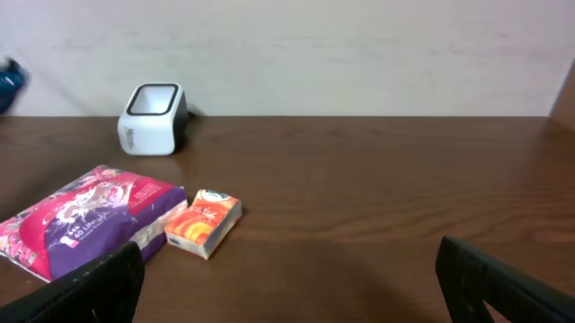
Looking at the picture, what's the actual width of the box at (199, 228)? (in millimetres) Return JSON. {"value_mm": 47}
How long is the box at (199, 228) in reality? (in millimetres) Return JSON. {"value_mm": 70}
